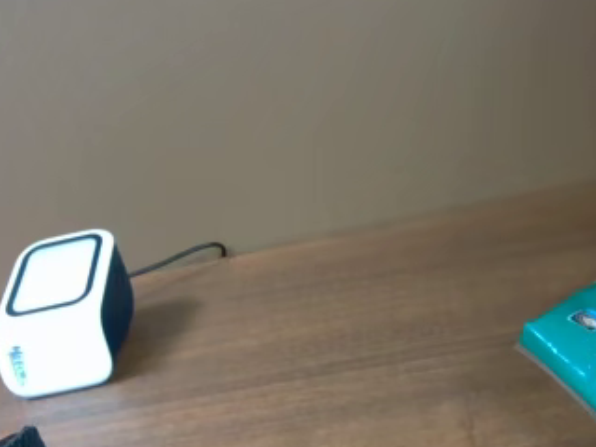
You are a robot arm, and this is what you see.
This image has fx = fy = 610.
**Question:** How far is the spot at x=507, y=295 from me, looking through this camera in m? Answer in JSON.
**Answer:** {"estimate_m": 0.458}

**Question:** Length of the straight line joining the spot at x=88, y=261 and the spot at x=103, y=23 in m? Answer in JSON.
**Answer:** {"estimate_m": 0.215}

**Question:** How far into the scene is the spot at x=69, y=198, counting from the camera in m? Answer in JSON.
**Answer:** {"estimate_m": 0.627}

